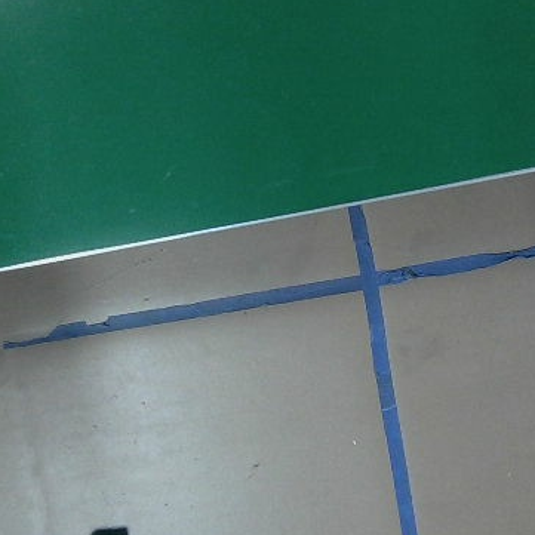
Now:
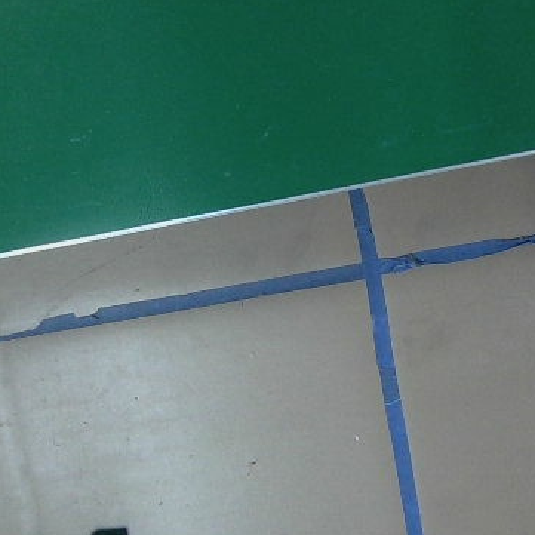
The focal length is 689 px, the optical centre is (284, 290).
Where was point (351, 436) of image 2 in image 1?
[350, 440]
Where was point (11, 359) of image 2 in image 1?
[24, 364]
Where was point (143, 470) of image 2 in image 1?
[149, 472]
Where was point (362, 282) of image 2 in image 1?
[360, 293]
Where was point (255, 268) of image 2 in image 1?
[259, 280]
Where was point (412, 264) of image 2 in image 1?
[408, 276]
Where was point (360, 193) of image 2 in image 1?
[359, 208]
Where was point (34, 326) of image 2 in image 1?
[47, 333]
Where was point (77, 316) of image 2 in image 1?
[89, 323]
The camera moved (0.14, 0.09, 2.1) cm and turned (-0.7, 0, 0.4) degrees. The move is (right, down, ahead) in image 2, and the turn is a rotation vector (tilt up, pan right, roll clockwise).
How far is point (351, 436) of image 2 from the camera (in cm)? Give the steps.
Same point in image 1: (350, 440)
Lens distortion: small
Without the rotation = (350, 440) rotated by (0.7, 0, -0.4) degrees = (351, 431)
Parallax in y = 431 - 436 = -5 px, too small to triangulate
Depth by eye ≈ 43.5 cm
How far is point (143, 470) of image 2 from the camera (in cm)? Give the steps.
Same point in image 1: (149, 472)
Lens distortion: small
Without the rotation = (149, 472) rotated by (0.7, 0, -0.4) degrees = (151, 464)
Parallax in x = 151 - 143 = 8 px, too small to triangulate
Depth by eye ≈ 44.7 cm
